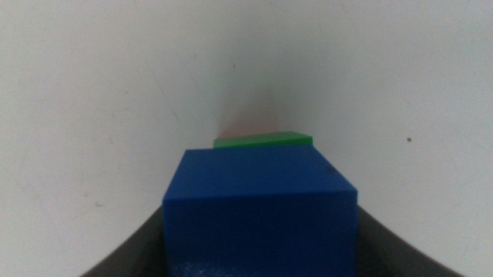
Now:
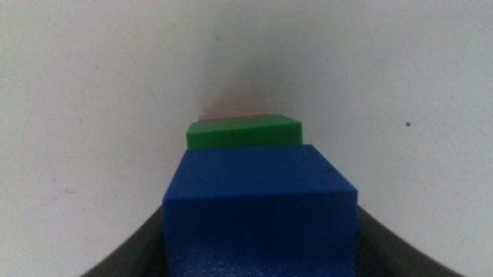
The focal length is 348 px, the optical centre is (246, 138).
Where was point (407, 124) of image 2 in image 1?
[409, 139]
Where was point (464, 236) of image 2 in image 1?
[467, 245]
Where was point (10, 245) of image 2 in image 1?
[43, 257]
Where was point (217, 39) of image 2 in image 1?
[233, 66]
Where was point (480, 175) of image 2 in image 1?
[479, 187]
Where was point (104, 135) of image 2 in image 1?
[132, 153]
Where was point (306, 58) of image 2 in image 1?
[314, 81]
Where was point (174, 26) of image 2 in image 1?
[195, 55]
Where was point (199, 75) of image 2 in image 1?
[218, 98]
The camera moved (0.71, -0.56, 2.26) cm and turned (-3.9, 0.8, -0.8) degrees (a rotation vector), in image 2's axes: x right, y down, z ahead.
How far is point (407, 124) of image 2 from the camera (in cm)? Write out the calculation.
Match in image 1: (409, 139)
Lens distortion: small
With the camera's turn undone = (409, 139) rotated by (3.9, -0.8, 0.8) degrees = (404, 118)
Disparity in y = 118 − 124 = -6 px, too small to triangulate
Depth by eye ≈ 25.3 cm
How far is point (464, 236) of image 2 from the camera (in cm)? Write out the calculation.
Match in image 1: (467, 245)
Lens distortion: small
With the camera's turn undone = (467, 245) rotated by (3.9, -0.8, 0.8) degrees = (455, 222)
Disparity in y = 222 − 236 = -14 px
Pixels from centre = 222 − 138 = 84 px
Depth = (focal length × move down − pixels from centre × move ahead) / disparity = (348 × (-0.56) − 84 × 2.26) / (-14) = (-194.88 − 189.84) / (-14) = -384.72 / (-14) = 27.5 cm
